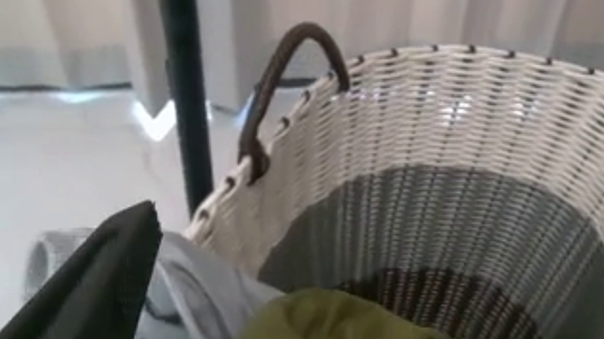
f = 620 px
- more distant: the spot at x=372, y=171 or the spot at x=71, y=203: The spot at x=71, y=203.
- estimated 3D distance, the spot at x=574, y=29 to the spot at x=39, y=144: 1.059 metres.
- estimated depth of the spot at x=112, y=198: 1.068 metres.
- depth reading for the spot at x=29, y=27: 1.216 metres.
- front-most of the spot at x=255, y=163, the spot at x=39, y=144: The spot at x=255, y=163.
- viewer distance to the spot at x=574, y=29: 1.251 metres.
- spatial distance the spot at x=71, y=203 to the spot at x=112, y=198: 0.065 metres.
